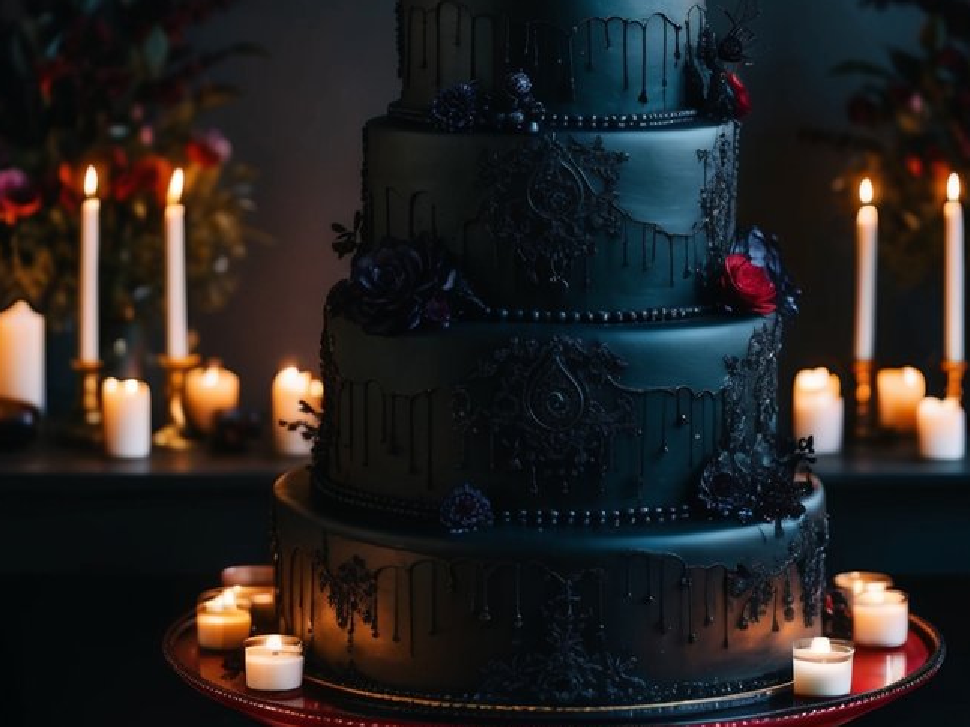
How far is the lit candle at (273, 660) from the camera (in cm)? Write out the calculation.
Edge pixels: (243, 664), (304, 664)
Real size ≈ 7.7 cm
Size in pixels = 304 − 243 = 61 px
Focal length ≈ 2230 px
Distance from the camera = focal length × real size ÷ size in pixels = 2230 × 7.7 ÷ 61 = 281.5 cm
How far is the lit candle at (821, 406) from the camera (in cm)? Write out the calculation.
Edge pixels: (818, 367), (818, 456)
Real size ≈ 16.3 cm
Size in pixels = 456 − 367 = 89 px
Distance from the camera = focal length × real size ÷ size in pixels = 2230 × 16.3 ÷ 89 = 408.4 cm
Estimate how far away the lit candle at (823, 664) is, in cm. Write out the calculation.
Edge pixels: (823, 636), (823, 701)
Real size ≈ 8.1 cm
Size in pixels = 701 − 636 = 65 px
Distance from the camera = focal length × real size ÷ size in pixels = 2230 × 8.1 ÷ 65 = 277.9 cm
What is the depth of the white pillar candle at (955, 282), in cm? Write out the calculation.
Edge pixels: (954, 172), (955, 367)
Real size ≈ 35.5 cm
Size in pixels = √((955 − 954)² + (367 − 172)²) = 195 px
Distance from the camera = focal length × real size ÷ size in pixels = 2230 × 35.5 ÷ 195 = 406.0 cm
